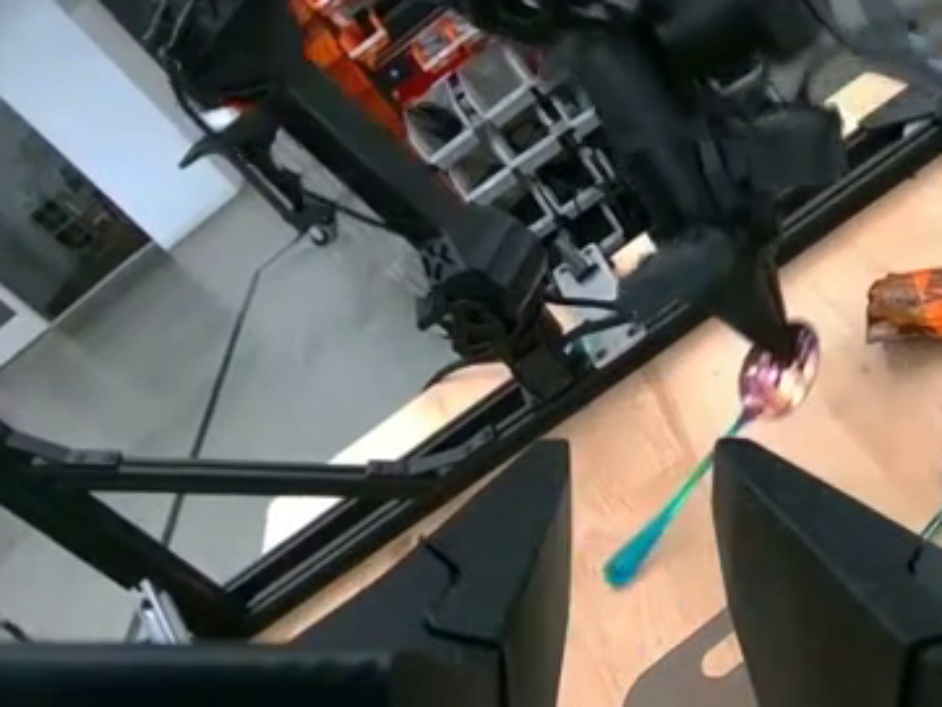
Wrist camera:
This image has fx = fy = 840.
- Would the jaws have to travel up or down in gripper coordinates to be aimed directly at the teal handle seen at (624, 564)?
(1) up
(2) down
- 2
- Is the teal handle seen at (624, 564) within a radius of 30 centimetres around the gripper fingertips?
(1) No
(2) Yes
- 1
